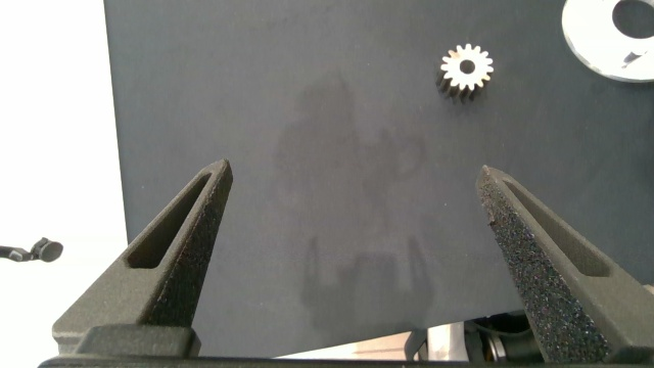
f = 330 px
Question: does the camera sit more than 50 cm from point (251, 257)
Answer yes or no.
Answer: No.

Question: How far is point (175, 161) from where the picture was taken?
Answer: 38.1 cm.

Question: I'd like the distance from the camera to point (333, 183).
Answer: It's 35.9 cm away.

Question: please estimate depth for point (296, 233)
Answer: 35.4 cm, roughly.

